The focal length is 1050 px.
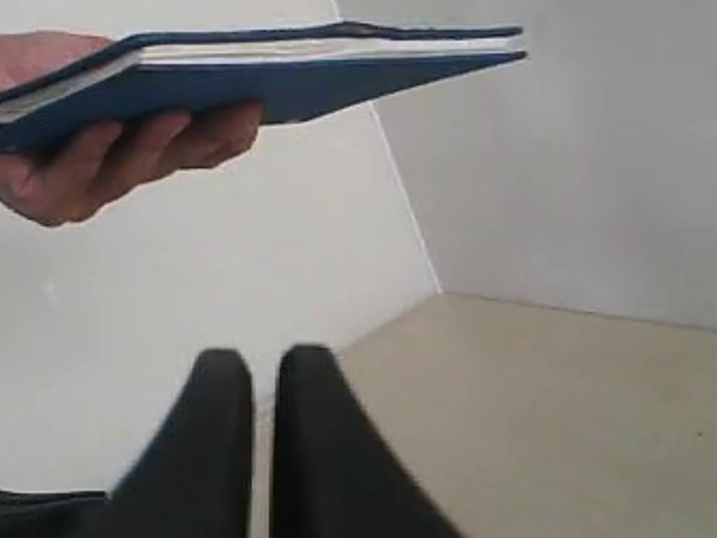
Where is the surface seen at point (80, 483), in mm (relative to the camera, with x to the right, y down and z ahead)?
(-229, 175, 879)

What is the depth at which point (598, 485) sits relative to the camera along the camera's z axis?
0.797 meters

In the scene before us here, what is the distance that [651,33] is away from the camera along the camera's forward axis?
0.820m

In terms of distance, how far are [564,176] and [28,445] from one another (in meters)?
0.515

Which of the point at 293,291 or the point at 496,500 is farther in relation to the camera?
the point at 293,291

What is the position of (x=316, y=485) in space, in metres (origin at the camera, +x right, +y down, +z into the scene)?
(-0.004, 0.018, 0.089)

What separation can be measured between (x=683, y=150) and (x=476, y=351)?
32.4 cm

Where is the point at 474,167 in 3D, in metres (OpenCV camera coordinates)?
(0.115, -0.101, 1.051)

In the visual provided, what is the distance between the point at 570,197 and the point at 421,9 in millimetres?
226

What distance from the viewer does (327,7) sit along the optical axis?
1069mm

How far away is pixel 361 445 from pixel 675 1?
0.765m

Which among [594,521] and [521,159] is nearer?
[594,521]

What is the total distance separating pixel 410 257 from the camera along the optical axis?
1163mm

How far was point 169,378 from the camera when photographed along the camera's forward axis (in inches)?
37.08

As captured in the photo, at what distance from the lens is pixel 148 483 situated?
0.089 metres

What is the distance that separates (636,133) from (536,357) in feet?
0.821

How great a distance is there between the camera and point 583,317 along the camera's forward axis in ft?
3.492

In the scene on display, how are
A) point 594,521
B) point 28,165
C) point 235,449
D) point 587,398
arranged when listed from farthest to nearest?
point 587,398 > point 594,521 > point 28,165 > point 235,449

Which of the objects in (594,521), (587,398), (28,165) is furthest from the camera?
(587,398)

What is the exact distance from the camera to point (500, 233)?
106.6 centimetres

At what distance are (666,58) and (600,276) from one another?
0.775 ft

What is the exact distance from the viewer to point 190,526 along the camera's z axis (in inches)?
3.21

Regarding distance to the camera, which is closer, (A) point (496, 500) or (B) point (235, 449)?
(B) point (235, 449)
